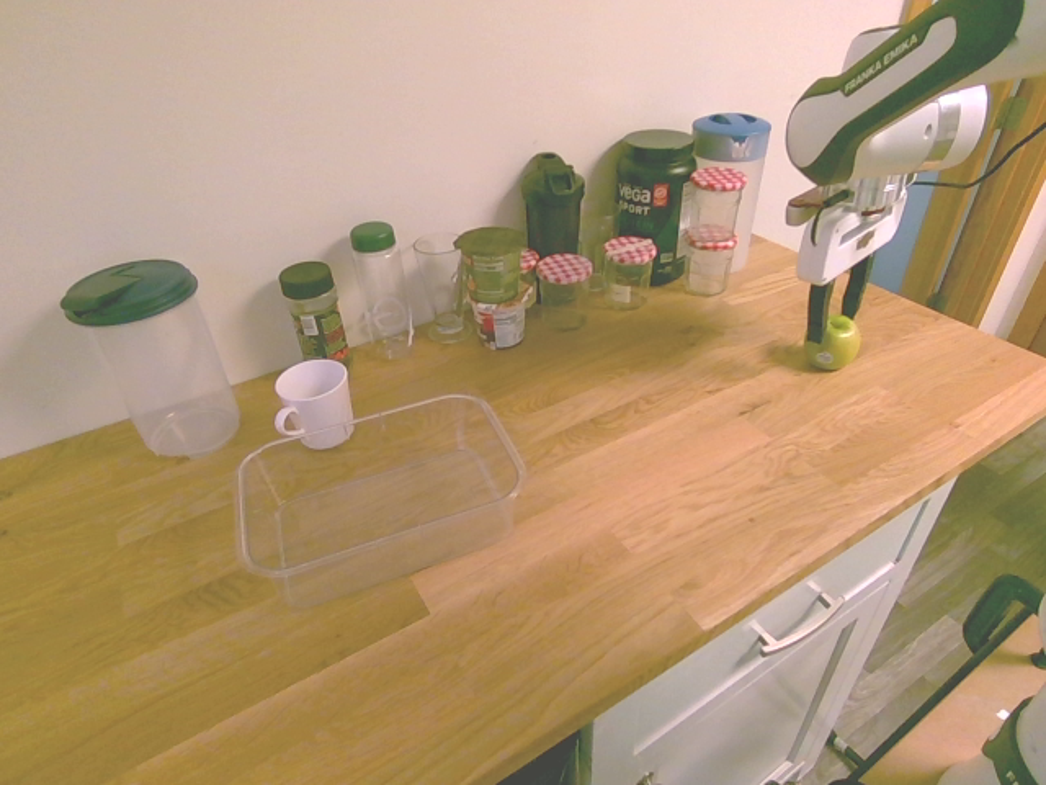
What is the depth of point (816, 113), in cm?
59.4
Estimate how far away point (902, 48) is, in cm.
49.5
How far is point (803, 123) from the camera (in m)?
0.610
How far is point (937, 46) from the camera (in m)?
0.468
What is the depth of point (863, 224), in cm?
75.6
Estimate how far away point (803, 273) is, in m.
0.740
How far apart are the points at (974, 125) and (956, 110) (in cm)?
2.4
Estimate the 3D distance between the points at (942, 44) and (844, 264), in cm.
31.2
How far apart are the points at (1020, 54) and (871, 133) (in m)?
0.129
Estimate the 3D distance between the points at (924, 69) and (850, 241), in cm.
28.0
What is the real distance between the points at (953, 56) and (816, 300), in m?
0.357
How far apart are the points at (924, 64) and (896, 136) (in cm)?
11.5
